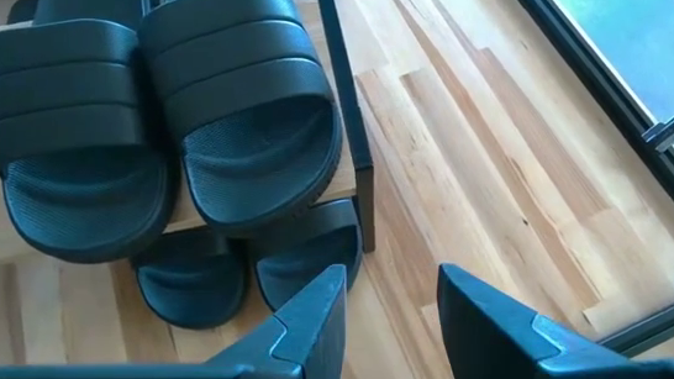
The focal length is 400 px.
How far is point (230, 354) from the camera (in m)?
0.060
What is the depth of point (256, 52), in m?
0.218
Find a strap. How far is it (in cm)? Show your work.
Location: (259, 42)
Endpoints: (152, 73), (307, 37)
Apparent size = √((307 − 152)² + (73 − 37)²) = 159 px
Physical size ≈ 8.9 cm
Depth = focal length × physical size / apparent size = 400 × 8.9 / 159 = 22.4 cm
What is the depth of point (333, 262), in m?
0.366
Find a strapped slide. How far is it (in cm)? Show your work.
Location: (237, 73)
Endpoints: (171, 130), (326, 78)
Apparent size = √((326 − 171)² + (130 − 78)²) = 163 px
Physical size ≈ 9.2 cm
Depth = focal length × physical size / apparent size = 400 × 9.2 / 163 = 22.6 cm
